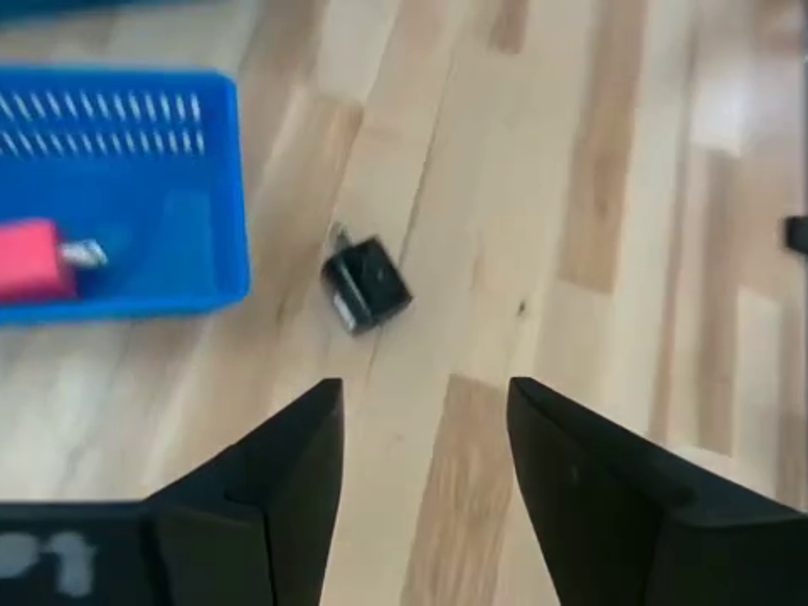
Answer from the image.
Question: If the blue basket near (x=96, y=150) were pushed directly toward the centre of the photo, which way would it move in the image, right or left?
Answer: right

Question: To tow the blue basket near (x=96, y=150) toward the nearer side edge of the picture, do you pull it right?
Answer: no

